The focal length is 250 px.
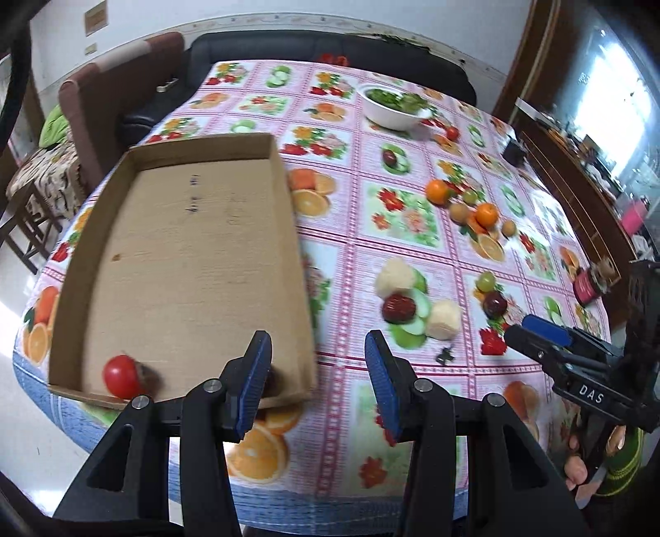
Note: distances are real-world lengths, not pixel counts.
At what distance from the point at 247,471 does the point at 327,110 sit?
0.54 metres

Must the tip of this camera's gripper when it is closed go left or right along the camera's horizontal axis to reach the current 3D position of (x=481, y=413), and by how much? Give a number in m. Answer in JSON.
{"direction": "right", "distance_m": 0.055}

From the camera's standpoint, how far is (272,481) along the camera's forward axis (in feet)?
0.41

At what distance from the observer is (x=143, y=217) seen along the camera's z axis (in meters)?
0.23

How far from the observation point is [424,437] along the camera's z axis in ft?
0.17

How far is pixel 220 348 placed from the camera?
17.3 centimetres

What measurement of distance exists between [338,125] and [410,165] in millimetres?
145

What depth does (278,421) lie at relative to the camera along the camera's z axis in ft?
0.50

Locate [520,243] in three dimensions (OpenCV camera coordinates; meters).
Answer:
(0.313, -0.042, 0.298)

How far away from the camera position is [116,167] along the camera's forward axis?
0.726ft

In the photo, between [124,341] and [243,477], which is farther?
[124,341]

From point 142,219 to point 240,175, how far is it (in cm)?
12.8

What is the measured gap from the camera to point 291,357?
0.587ft

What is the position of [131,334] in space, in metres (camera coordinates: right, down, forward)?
(-0.151, 0.051, 0.162)

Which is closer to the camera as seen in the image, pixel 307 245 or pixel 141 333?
pixel 141 333

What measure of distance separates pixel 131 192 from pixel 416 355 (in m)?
0.36

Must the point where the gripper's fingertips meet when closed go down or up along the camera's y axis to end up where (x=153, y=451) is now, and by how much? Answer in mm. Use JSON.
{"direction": "down", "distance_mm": 18}

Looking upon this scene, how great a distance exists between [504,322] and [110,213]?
0.46 m

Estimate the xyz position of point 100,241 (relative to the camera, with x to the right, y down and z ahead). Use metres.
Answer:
(-0.229, -0.032, 0.194)

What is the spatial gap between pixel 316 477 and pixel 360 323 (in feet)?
0.42

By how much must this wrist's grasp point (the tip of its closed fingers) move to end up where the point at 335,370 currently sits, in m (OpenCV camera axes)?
(0.014, 0.040, 0.051)

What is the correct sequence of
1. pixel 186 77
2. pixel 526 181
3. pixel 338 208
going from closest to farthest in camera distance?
1. pixel 338 208
2. pixel 526 181
3. pixel 186 77

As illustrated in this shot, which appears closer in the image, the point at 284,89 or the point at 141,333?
the point at 141,333

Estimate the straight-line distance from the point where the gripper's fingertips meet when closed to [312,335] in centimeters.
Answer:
2.4

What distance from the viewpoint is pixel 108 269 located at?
18.8 cm

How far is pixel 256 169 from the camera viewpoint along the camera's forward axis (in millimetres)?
296

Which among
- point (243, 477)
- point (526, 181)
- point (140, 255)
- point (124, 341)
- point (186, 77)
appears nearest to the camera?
point (243, 477)
